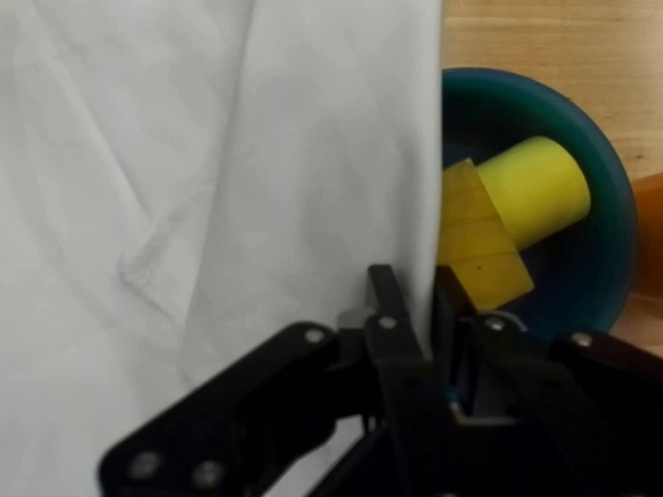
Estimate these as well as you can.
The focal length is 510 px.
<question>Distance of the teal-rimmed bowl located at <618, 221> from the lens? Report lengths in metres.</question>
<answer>About 0.194 metres.</answer>
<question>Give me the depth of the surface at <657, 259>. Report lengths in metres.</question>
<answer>Maybe 0.186 metres.</answer>
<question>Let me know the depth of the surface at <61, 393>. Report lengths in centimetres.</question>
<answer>It's 22.8 centimetres away.</answer>
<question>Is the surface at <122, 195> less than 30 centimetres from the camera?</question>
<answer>yep</answer>
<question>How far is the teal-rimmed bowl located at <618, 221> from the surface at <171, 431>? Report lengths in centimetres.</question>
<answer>Estimated: 17.8 centimetres.</answer>
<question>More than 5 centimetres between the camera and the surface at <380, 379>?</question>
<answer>yep</answer>
